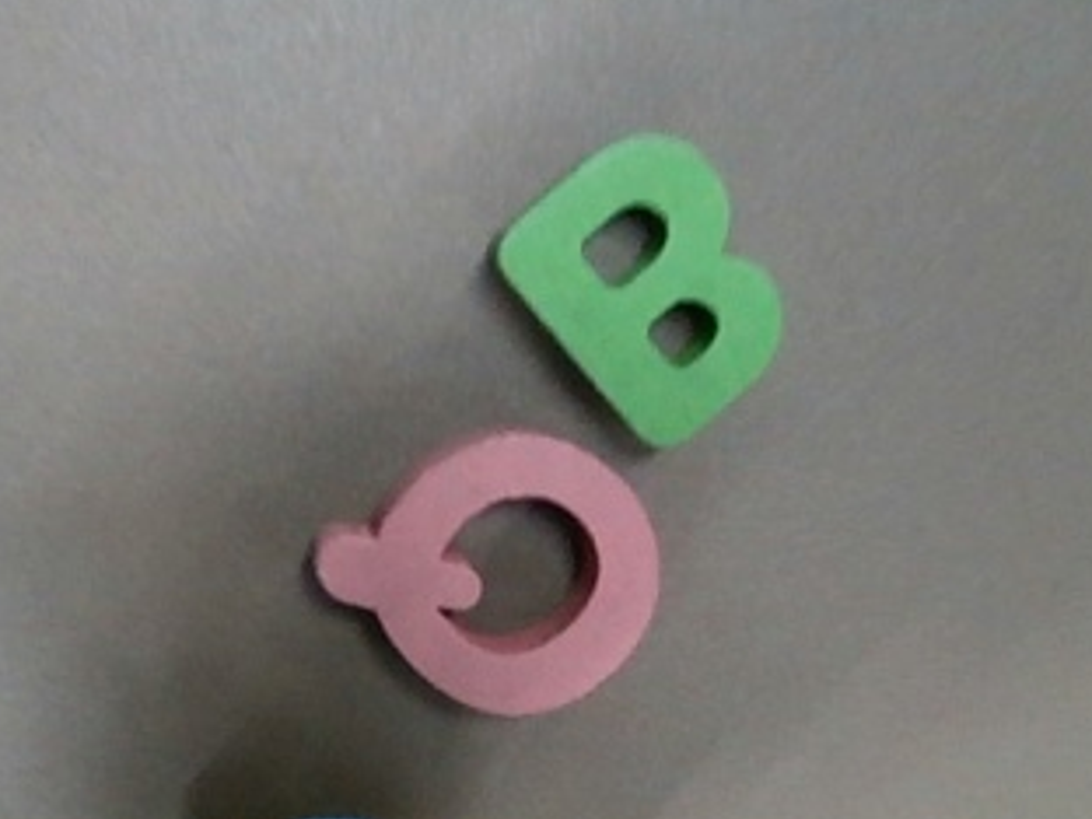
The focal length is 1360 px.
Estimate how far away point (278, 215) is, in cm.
15.2
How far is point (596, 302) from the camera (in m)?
0.148
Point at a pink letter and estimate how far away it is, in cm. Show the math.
Pixel: (400, 572)
Edges: (414, 477), (610, 673)
Span in the image = sqrt((610 - 414)^2 + (673 - 477)^2) = 277 px
True span ≈ 3.2 cm
Depth = focal length * true span / span in the image = 1360 * 3.2 / 277 = 15.7 cm
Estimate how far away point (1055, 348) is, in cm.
16.3
